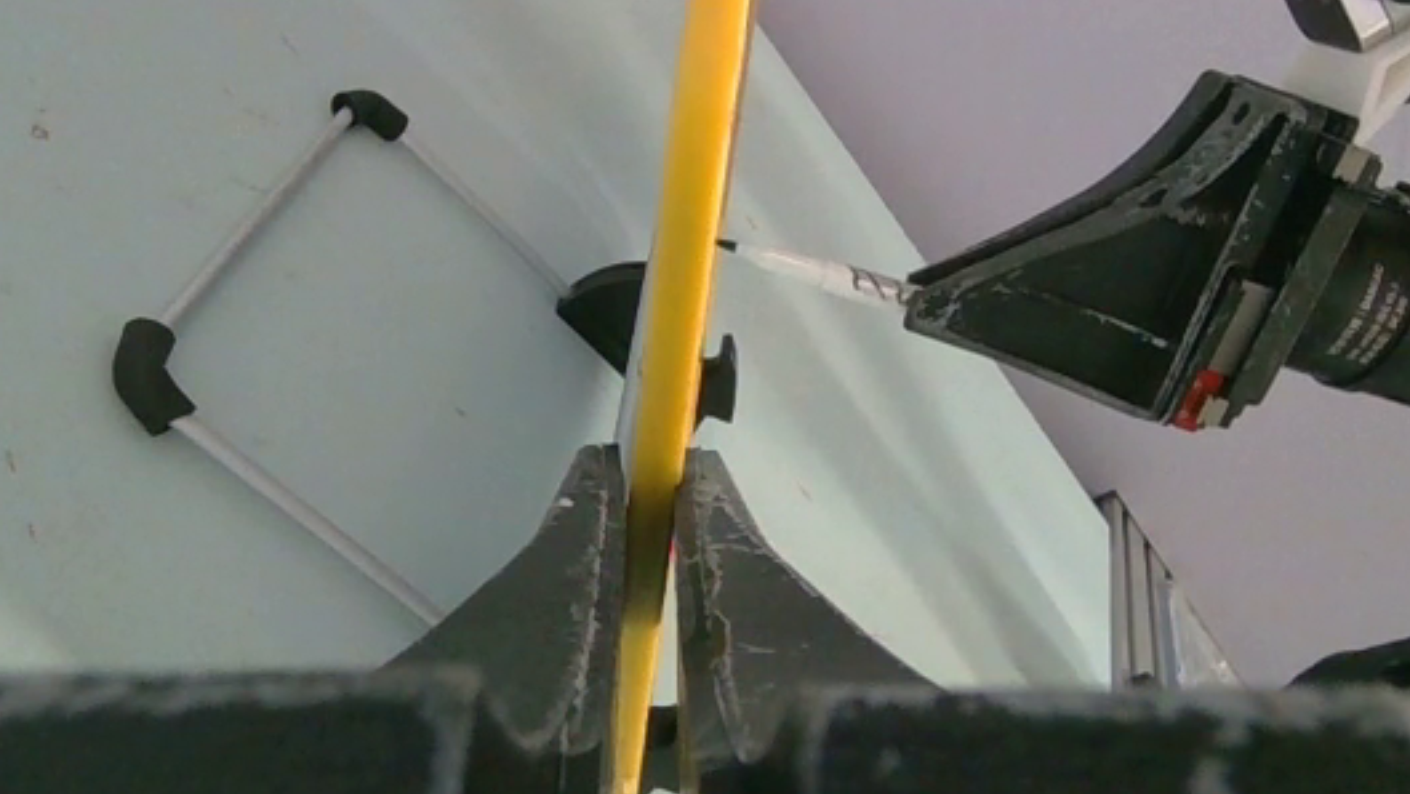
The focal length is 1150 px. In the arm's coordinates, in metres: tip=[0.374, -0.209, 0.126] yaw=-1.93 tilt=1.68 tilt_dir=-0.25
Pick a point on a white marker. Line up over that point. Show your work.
White marker: at (886, 294)
Spot straight below the gripper: (161, 792)
Gap right in the image ≈ 0.137 m
Gap up in the image ≈ 0.185 m
Image right, in the arm's axes = (cos(yaw), sin(yaw)) = (cos(-1.93), sin(-1.93)) = (-0.352, -0.936)
Image up, in the arm's axes = (-sin(yaw), cos(yaw)) = (0.936, -0.352)
Move = gap right × image right + gap up × image up = 0.137 × (-0.352, -0.936) + 0.185 × (0.936, -0.352) = (0.125, -0.193) m
New position = tip + move = (0.374, -0.209) + (0.125, -0.193) = (0.499, -0.402) m
Distance to move = √(0.125² + (-0.193)²) = 0.230 m
Lined up already (within 0.02 m)? 0.230 ≥ 0.02, so no
